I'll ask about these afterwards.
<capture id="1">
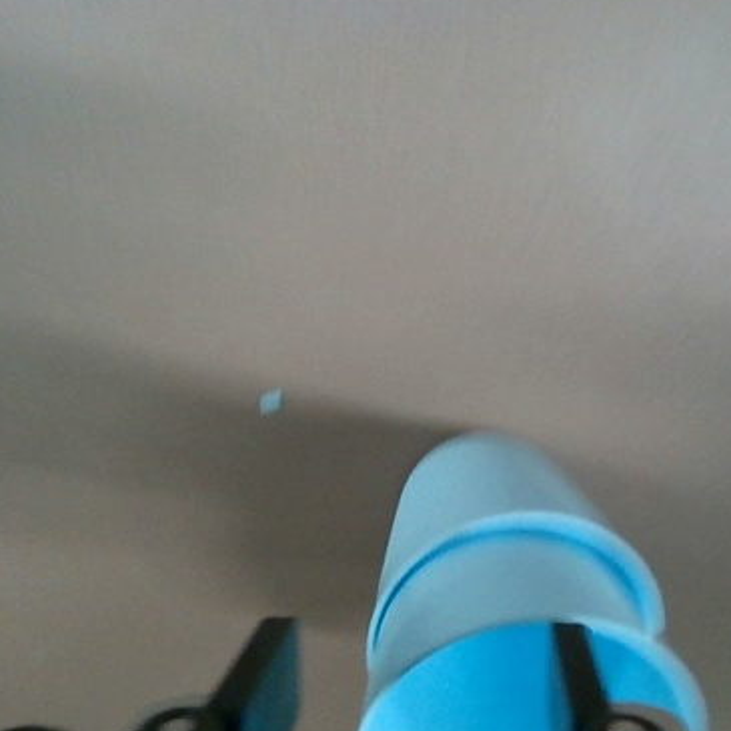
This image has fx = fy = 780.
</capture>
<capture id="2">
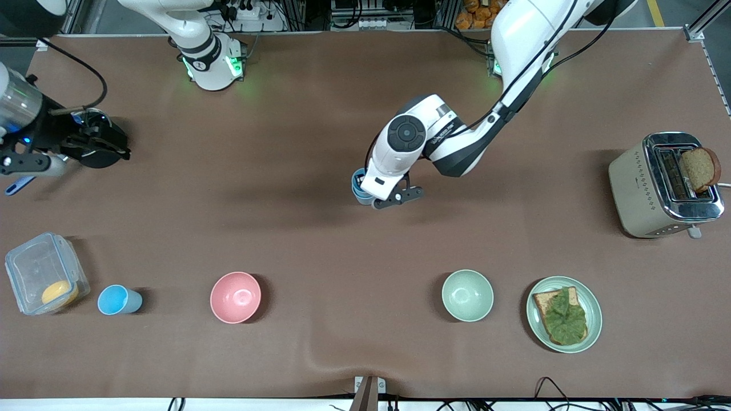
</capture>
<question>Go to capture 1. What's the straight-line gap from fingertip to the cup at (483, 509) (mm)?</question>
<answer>50 mm</answer>
